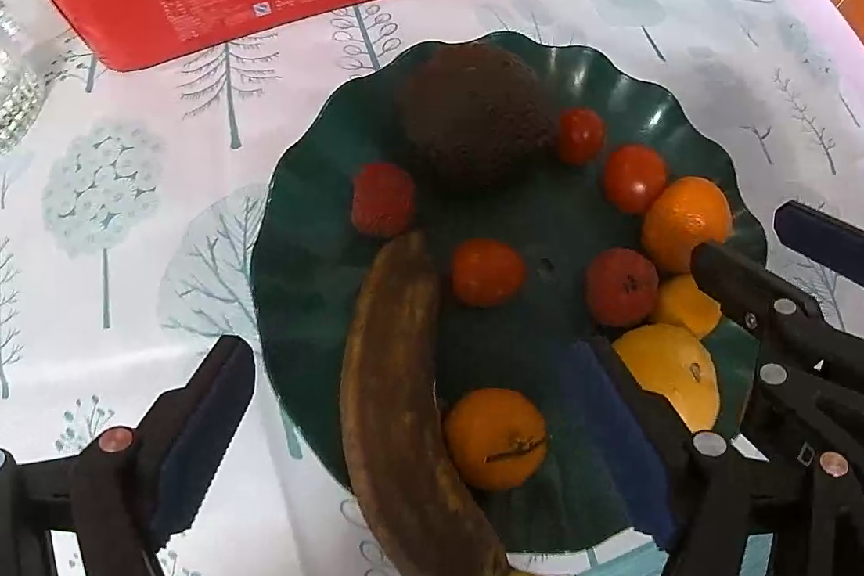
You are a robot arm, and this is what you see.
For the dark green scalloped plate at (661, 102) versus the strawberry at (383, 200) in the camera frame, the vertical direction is up.
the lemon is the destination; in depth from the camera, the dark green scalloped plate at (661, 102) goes closer
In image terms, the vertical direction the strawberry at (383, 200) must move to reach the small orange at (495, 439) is down.
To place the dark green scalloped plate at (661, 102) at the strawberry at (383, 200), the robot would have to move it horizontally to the left in the image.
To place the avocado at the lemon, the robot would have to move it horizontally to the right in the image.
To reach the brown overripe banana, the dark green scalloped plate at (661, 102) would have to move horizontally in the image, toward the left.
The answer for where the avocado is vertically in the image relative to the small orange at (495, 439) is up.
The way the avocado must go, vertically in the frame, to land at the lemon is down.
